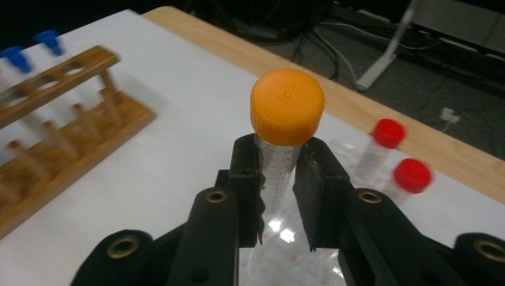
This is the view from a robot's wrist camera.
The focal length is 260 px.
Does nudging the red cap at pixel [388, 134] toward the left edge of the picture mean closing in on the orange cap at pixel [286, 94] sideways?
Yes
Would a person facing the camera need to reach to their left to get the wooden peg stand at pixel [48, 166]?
No
An arrow drawn on the photo from the red cap at pixel [388, 134] to the orange cap at pixel [286, 94] points which way horizontally, right or left?
Left
If this photo were cropped to just its left half, would most of the wooden peg stand at pixel [48, 166] survive the crop?
Yes
